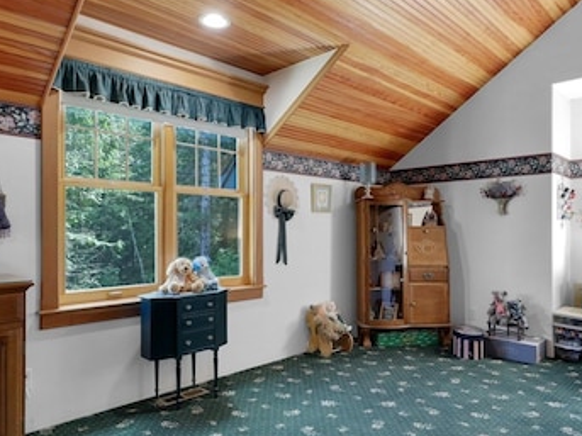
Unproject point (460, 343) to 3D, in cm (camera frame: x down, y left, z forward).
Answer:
(125, -168, 436)

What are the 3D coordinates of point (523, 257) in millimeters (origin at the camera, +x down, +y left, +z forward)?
(402, -2351, 4474)

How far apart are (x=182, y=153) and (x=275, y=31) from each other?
1.20 metres

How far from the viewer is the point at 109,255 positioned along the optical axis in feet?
10.7

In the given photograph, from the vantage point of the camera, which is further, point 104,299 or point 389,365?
point 389,365

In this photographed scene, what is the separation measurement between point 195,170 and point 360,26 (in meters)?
1.71

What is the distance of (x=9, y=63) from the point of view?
2.50m

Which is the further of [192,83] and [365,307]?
[365,307]

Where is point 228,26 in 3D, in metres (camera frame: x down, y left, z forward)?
(-1.34, 0.44, 3.18)

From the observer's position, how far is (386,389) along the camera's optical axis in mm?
3481

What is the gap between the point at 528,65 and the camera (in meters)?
4.50

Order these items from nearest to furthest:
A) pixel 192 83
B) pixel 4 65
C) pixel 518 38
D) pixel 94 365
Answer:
pixel 4 65, pixel 94 365, pixel 192 83, pixel 518 38

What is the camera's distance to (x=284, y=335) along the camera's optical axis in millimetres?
4315

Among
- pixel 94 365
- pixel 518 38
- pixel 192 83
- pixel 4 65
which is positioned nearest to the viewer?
pixel 4 65

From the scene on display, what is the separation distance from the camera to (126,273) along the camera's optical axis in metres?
3.35

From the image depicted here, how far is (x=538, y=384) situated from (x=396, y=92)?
282 centimetres

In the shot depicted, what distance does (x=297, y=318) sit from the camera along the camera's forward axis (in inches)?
176

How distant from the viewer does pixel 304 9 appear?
3063mm

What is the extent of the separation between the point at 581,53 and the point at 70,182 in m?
4.53

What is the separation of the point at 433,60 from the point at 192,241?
267 centimetres

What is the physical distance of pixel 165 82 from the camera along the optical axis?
3388 millimetres

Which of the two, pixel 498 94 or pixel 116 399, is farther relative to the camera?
pixel 498 94

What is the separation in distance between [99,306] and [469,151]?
3.96 meters
